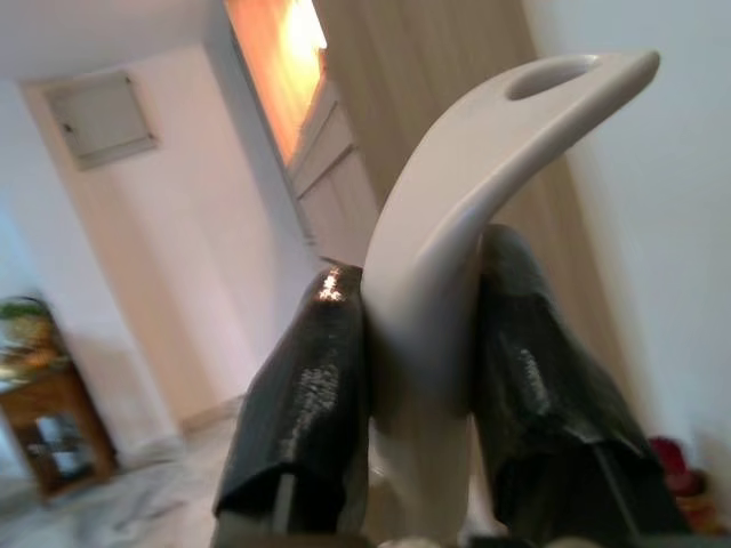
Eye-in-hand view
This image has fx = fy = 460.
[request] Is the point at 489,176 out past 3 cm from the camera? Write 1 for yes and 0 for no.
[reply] 1
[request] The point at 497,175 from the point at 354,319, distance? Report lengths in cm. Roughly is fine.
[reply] ~3 cm.
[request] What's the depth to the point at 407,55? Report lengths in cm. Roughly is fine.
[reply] ~90 cm.
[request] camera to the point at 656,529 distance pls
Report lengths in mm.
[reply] ~66 mm.
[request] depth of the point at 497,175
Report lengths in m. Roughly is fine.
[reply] ~0.06 m.
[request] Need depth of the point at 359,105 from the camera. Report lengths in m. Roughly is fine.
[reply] ~0.92 m.
